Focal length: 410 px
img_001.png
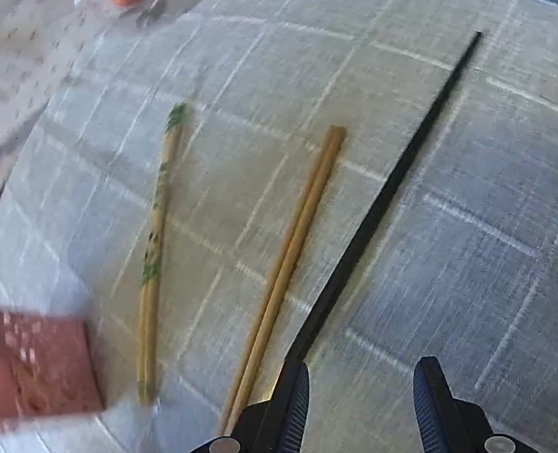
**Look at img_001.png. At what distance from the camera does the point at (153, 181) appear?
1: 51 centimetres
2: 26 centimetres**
2

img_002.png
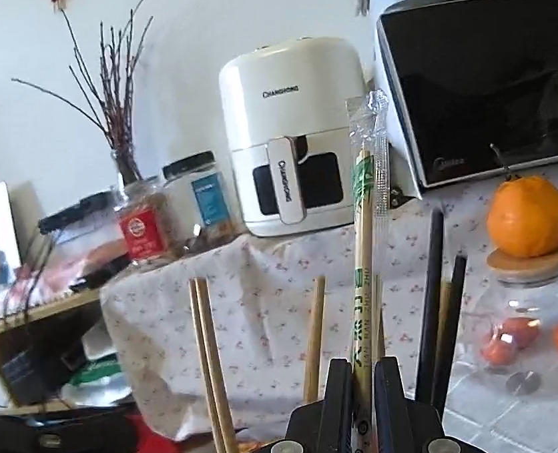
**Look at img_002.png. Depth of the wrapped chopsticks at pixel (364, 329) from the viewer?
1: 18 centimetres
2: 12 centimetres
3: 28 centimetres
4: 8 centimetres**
2

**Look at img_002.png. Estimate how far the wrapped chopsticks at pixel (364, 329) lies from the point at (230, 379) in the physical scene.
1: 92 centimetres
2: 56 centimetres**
2

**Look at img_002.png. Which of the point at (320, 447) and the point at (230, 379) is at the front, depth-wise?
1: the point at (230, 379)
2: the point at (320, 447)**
2

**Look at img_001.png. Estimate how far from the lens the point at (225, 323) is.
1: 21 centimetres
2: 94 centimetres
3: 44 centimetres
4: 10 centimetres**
1

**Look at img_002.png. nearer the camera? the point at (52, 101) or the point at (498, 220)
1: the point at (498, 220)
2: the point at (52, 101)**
1

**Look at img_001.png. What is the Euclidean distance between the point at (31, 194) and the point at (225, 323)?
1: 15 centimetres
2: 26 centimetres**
2

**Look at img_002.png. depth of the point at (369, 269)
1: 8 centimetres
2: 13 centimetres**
2

